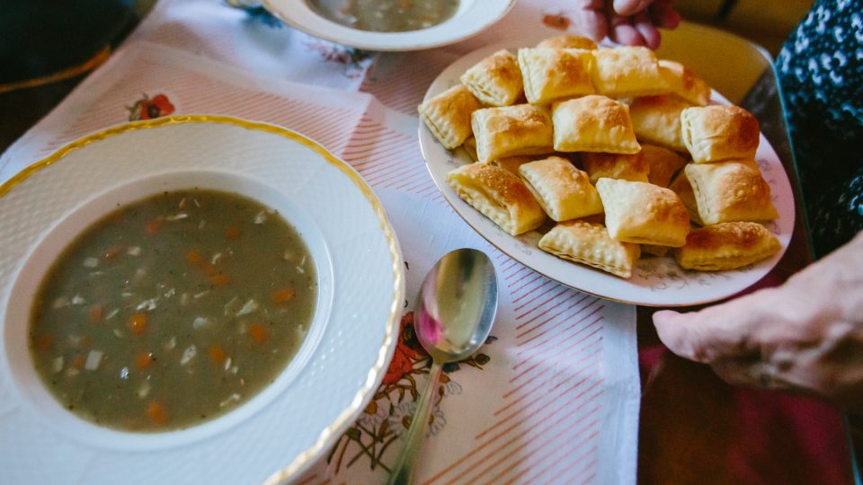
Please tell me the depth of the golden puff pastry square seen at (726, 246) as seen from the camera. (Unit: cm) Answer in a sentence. The camera sees the golden puff pastry square seen at (726, 246) at a depth of 38.0 cm.
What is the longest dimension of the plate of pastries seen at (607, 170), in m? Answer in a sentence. At full length, the plate of pastries seen at (607, 170) measures close to 0.268 m.
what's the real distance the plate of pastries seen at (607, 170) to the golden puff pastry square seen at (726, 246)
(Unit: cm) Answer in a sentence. The 3D distance between the plate of pastries seen at (607, 170) and the golden puff pastry square seen at (726, 246) comes to 9.4 cm.
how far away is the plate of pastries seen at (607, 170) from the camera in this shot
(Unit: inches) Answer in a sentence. Along the camera's viewing axis, the plate of pastries seen at (607, 170) is 16.9 in out.
